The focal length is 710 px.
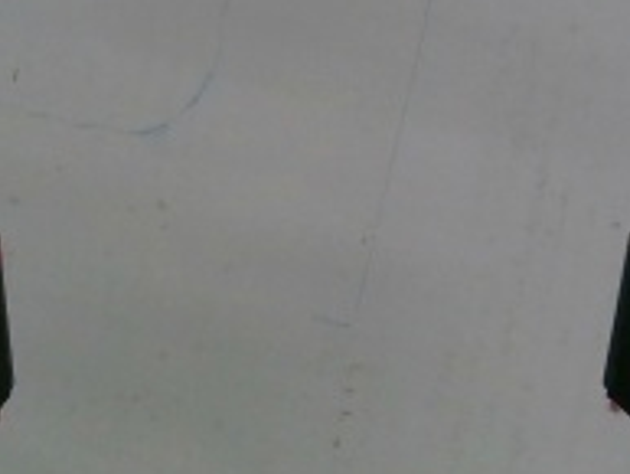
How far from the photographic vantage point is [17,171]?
0.833 feet

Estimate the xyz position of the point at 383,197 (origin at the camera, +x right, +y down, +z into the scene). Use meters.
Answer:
(0.023, -0.014, 0.252)

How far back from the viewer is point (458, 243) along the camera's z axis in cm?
25.3

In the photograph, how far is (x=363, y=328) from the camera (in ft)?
0.845

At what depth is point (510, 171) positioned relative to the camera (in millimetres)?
250

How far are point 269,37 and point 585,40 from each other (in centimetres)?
10.6

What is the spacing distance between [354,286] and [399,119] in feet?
0.198

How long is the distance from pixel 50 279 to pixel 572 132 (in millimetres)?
193

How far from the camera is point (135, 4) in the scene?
24.6 cm

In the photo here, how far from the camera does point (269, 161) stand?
0.824ft

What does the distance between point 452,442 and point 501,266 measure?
0.215 ft

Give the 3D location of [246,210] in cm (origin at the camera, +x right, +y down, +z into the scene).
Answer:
(-2.5, -0.9, 25.4)

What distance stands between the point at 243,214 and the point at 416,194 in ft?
0.200

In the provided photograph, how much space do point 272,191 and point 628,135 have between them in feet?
0.396

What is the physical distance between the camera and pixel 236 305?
0.846 ft

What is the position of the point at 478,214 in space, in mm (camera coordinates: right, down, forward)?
(55, -8, 252)

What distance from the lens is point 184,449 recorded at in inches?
10.41

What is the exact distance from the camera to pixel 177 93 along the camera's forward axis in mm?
249
